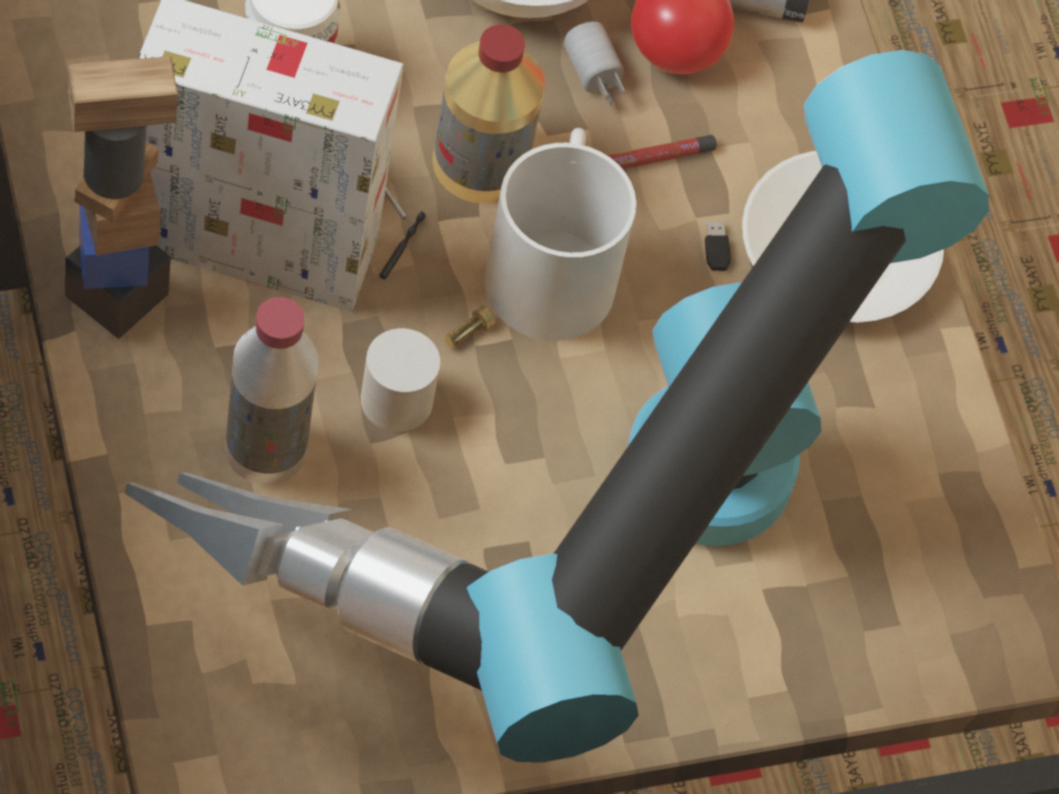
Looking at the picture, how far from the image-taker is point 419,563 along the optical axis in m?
2.336

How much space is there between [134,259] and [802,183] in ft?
1.580

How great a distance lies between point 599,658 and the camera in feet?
7.505

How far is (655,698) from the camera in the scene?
2538mm

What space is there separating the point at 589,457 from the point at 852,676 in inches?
9.00

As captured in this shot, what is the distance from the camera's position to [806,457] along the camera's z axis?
8.666ft

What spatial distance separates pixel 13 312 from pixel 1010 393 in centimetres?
89.0

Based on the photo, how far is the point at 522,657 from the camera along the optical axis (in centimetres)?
228.3

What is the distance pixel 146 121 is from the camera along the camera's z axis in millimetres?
2454

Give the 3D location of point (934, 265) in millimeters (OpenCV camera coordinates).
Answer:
(277, -90, 2706)

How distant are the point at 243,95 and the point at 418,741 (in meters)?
0.423

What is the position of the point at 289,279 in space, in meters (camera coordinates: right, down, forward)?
(-0.161, -0.079, 2.645)

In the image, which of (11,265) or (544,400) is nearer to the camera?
(544,400)

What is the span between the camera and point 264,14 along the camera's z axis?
104.29 inches

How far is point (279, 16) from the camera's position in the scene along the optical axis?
2.648 metres

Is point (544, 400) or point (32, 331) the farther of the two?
point (32, 331)

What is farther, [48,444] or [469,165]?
[48,444]
